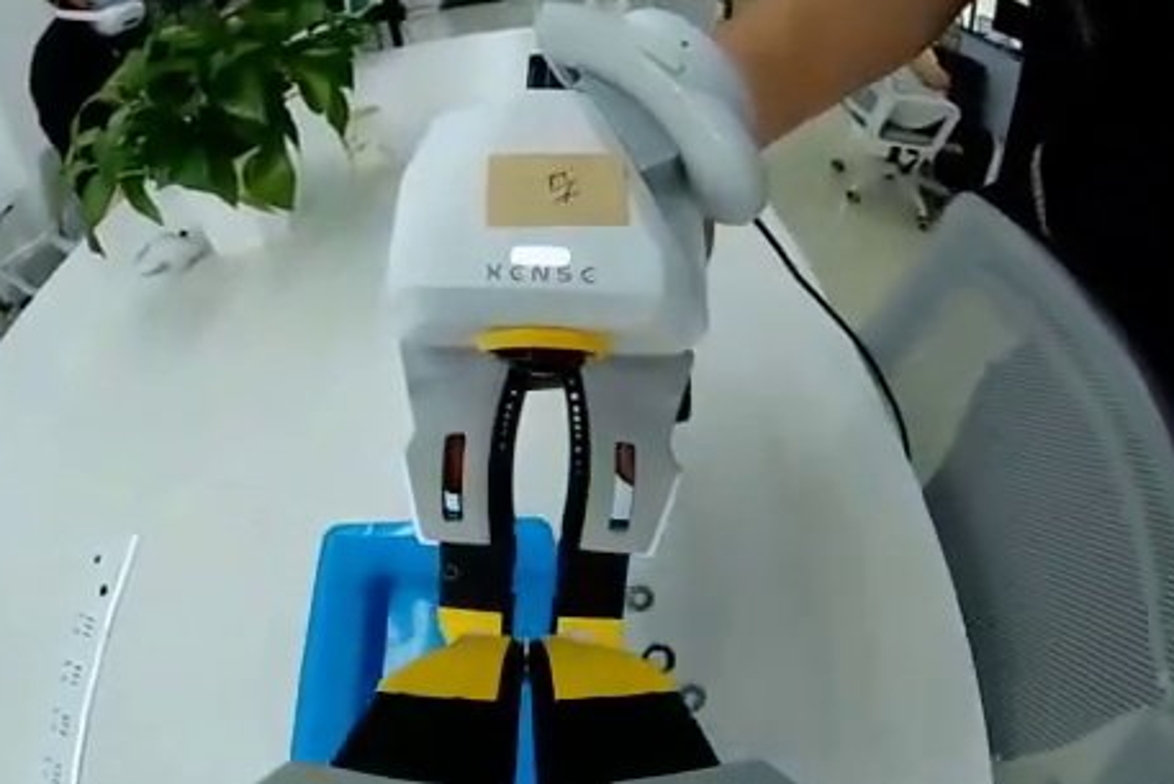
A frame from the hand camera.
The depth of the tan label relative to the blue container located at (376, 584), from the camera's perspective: closer.
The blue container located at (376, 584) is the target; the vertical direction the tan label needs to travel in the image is down.
